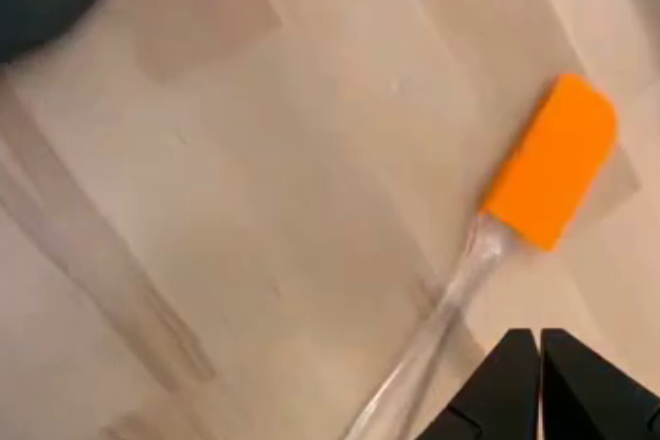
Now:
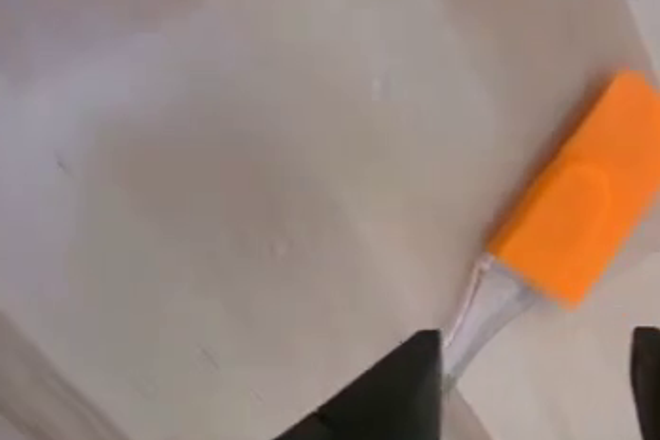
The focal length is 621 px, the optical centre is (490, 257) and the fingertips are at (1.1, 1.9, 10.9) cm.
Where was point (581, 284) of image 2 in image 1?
[554, 229]
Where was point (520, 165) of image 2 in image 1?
[499, 144]
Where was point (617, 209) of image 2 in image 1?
[574, 174]
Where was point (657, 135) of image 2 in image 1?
[595, 119]
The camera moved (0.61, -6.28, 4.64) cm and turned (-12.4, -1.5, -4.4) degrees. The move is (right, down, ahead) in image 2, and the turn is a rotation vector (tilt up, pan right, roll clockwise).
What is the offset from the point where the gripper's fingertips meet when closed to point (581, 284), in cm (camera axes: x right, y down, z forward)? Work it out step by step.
Match in image 1: (554, 229)
Lens distortion: small
Without the rotation = (554, 229) rotated by (12.4, 1.5, 4.4) degrees = (580, 97)
Parallax in y = 97 - 284 = -187 px
Pixels from centre = 97 - 257 = -160 px
Depth = (focal length * move down - pixels from centre * move ahead) / parallax = (621 * (-6.28) - (-160) * 4.64) / (-187) = (-3899.88 - (-742.4)) / (-187) = -3157.48 / (-187) = 16.9 cm
Right of the camera = (x - centre x) * depth / focal length = (581 - 490) * 16.9 / 621 = 2.5 cm
Down from the camera = (y - centre y) * depth / focal length = (284 - 257) * 16.9 / 621 = 0.7 cm
From the fingertips = (right, down, depth) - fingertips = (2.5, 0.7, 16.9) - (1.1, 1.9, 10.9) = (1.4, -1.2, 6.0) cm
If I closed now, would that point be between the fingertips? no
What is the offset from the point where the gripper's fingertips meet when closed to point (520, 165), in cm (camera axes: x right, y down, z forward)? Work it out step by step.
Match in image 1: (499, 144)
Lens distortion: small
Without the rotation = (499, 144) rotated by (12.4, 1.5, 4.4) degrees = (531, -1)
Parallax in y = -1 - 165 = -166 px
Pixels from centre = -1 - 257 = -258 px
Depth = (focal length * move down - pixels from centre * move ahead) / parallax = (621 * (-6.28) - (-258) * 4.64) / (-166) = (-3899.88 - (-1197.12)) / (-166) = -2702.76 / (-166) = 16.3 cm
Right of the camera = (x - centre x) * depth / focal length = (520 - 490) * 16.3 / 621 = 0.8 cm
Down from the camera = (y - centre y) * depth / focal length = (165 - 257) * 16.3 / 621 = -2.4 cm
From the fingertips = (right, down, depth) - fingertips = (0.8, -2.4, 16.3) - (1.1, 1.9, 10.9) = (-0.3, -4.3, 5.4) cm
If I closed now, would that point be between the fingertips? no
